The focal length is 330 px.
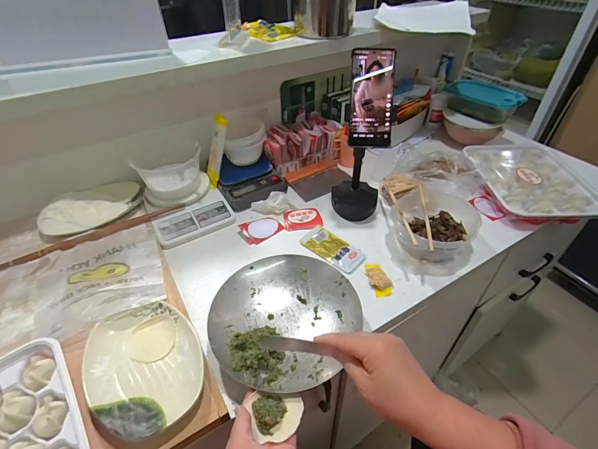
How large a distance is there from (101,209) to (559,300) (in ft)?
5.874

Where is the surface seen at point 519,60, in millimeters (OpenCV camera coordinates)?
(1099, -816, 1622)

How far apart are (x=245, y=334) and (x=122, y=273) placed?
0.859 ft

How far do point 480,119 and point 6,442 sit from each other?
41.67 inches

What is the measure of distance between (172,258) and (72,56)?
1.415ft

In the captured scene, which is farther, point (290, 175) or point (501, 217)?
point (290, 175)

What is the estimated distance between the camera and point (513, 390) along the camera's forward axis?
1.390m

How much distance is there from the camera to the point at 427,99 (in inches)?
36.61

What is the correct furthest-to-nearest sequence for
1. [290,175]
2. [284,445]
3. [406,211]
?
[290,175] → [406,211] → [284,445]

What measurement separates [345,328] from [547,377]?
136.8 centimetres

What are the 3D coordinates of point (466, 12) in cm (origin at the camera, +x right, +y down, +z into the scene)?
(42.4, -53.6, 82.5)

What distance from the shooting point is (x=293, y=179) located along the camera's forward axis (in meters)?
0.800

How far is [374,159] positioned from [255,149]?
0.309 metres

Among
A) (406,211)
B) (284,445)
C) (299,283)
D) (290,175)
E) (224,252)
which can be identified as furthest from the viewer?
(290,175)

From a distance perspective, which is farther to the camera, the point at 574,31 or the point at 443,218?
the point at 574,31

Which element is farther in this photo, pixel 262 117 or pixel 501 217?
pixel 262 117

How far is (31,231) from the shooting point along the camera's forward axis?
649 millimetres

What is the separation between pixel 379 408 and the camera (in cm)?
31.8

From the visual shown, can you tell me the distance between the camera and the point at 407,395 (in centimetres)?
31.1

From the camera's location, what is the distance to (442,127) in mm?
942

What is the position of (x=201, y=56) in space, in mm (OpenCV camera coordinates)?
(-190, -328, 635)

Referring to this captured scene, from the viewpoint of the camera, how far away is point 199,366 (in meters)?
0.423

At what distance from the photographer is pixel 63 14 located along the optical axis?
1.907 ft
